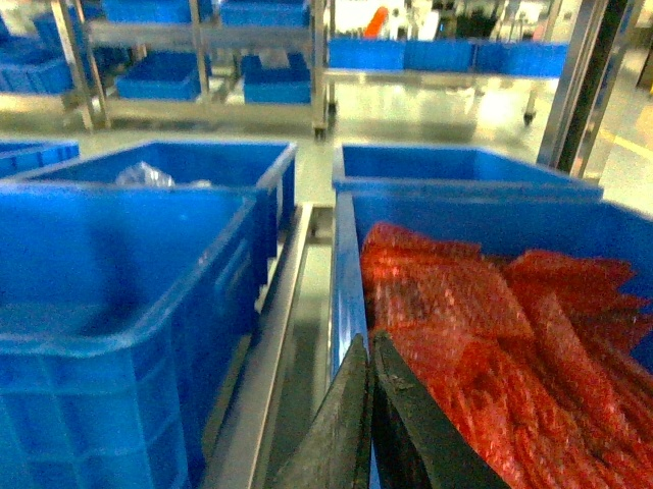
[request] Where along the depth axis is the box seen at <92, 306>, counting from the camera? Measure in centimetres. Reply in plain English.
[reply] Relative to the camera, the box seen at <92, 306> sits at a depth of 55.4 cm.
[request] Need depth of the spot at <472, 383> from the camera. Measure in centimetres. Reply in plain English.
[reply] The distance from the camera to the spot at <472, 383> comes out to 31.3 cm.
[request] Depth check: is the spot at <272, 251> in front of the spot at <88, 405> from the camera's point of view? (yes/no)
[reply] No
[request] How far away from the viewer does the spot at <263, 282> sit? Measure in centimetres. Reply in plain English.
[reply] The spot at <263, 282> is at a depth of 59.8 cm.
